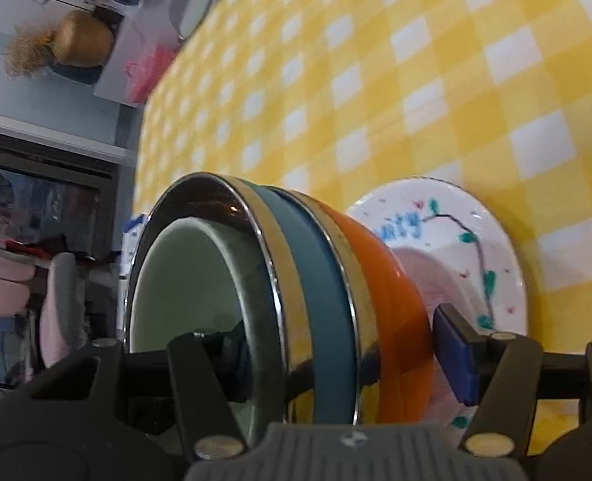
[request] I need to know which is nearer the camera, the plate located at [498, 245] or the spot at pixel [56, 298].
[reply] plate located at [498, 245]
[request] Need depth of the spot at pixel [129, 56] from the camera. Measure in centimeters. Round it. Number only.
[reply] 206
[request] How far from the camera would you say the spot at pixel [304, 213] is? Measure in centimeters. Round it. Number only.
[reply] 13
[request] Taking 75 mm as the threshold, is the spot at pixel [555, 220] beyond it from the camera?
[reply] yes
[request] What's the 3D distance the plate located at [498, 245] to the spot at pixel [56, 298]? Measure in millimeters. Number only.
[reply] 1591
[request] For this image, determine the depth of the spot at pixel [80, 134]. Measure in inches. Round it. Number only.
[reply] 97
